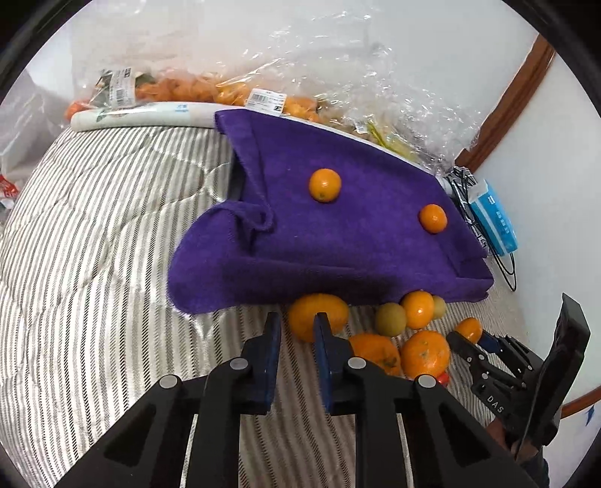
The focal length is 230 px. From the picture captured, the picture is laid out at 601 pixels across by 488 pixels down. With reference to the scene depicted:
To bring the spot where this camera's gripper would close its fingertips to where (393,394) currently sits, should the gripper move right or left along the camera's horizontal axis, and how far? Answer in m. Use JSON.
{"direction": "right", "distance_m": 0.033}

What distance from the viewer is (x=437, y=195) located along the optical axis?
321mm

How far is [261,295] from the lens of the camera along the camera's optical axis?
5.73 inches

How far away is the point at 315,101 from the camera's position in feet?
1.03

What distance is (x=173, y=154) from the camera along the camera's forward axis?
201mm

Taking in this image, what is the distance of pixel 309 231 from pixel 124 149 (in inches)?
8.91

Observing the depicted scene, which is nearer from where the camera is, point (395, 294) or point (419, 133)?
point (395, 294)

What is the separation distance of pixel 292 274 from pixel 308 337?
0.04 meters

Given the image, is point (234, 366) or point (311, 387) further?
point (311, 387)

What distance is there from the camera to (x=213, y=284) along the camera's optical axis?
0.13m

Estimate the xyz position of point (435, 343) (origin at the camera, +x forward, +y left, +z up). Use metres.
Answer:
(0.148, -0.108, -0.064)

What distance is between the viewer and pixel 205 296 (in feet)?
0.42

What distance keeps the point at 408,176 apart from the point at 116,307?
39.2 cm

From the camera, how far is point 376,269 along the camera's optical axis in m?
0.20

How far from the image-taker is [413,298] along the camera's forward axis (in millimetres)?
174

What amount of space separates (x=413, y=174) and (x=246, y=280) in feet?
1.06

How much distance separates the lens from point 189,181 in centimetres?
19.0

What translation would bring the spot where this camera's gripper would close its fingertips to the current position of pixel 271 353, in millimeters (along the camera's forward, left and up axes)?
(-44, 10, -2)

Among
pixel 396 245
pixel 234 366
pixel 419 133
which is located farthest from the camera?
pixel 419 133

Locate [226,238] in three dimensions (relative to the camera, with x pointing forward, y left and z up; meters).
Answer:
(0.128, 0.040, 0.013)

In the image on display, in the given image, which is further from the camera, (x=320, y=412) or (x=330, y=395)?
(x=320, y=412)

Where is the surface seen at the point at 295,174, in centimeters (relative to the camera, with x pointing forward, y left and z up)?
(23.6, 0.2, 9.2)

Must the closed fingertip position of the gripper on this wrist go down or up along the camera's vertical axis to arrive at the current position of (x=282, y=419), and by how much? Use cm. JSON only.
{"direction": "down", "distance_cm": 6.3}

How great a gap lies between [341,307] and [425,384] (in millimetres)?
84

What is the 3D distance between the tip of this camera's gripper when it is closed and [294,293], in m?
0.02

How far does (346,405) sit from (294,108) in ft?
1.14

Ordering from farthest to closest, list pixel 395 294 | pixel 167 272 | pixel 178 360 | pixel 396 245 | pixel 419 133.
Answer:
pixel 419 133
pixel 396 245
pixel 395 294
pixel 167 272
pixel 178 360
